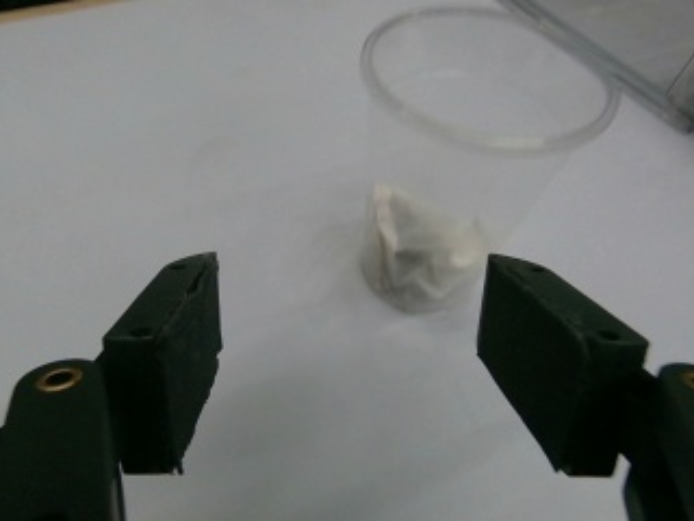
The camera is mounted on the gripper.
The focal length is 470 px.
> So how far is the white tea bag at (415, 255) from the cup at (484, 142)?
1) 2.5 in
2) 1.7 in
1
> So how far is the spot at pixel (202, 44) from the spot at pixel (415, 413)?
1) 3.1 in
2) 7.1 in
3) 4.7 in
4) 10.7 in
4
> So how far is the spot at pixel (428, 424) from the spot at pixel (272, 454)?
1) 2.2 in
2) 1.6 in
1
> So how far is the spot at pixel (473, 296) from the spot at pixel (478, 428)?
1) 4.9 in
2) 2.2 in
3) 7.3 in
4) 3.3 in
2
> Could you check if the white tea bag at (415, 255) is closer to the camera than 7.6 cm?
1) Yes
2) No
2
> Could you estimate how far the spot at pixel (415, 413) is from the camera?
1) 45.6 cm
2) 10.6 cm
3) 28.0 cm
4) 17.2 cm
4
